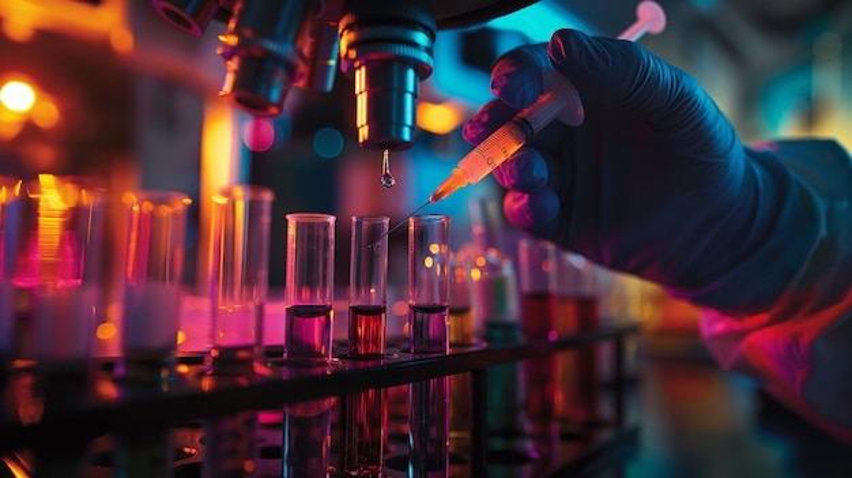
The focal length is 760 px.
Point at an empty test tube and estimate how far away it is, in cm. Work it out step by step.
Pixel: (153, 283)
Edges: (146, 383), (158, 191)
Apparent span = sqrt((158 - 146)^2 + (383 - 191)^2) = 192 px
Physical span ≈ 6.4 cm
Depth = focal length * physical span / apparent span = 760 * 6.4 / 192 = 25.3 cm
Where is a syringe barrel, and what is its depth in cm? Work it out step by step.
Pixel: (496, 149)
Edges: (464, 174), (528, 123)
Apparent span = sqrt((528 - 464)^2 + (174 - 123)^2) = 82 px
Physical span ≈ 3.4 cm
Depth = focal length * physical span / apparent span = 760 * 3.4 / 82 = 31.5 cm
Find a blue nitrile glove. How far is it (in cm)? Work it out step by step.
Pixel: (649, 177)
Edges: (492, 74), (796, 270)
Apparent span = sqrt((796 - 492)^2 + (270 - 74)^2) = 362 px
Physical span ≈ 18.0 cm
Depth = focal length * physical span / apparent span = 760 * 18.0 / 362 = 37.8 cm
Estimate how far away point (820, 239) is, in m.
0.391
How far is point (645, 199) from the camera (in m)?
0.378
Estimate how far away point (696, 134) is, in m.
0.339
